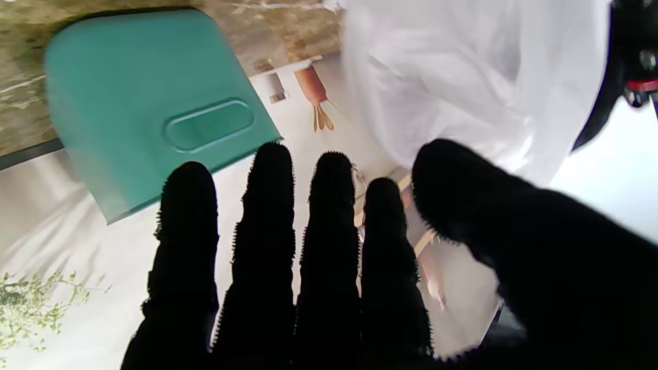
So how far away from us is the teal container at (136, 92) in this picture?
Roughly 224mm.
Pixel (365, 178) is how far from the camera?
Approximately 853mm.
What's the as-the-crow-flies distance from pixel (30, 308) to the teal container at (136, 92)?
roughly 469mm
Give me the direct distance from pixel (365, 178) to pixel (112, 296).
Roughly 627mm in a straight line.
Estimate how far pixel (75, 125) lies from pixel (14, 346) in the physical scene.
~439mm
What's the 3D distance pixel (78, 23) to pixel (332, 109)?
The distance is about 652mm.
what is distance of pixel (75, 125) to the camera
Around 245mm.
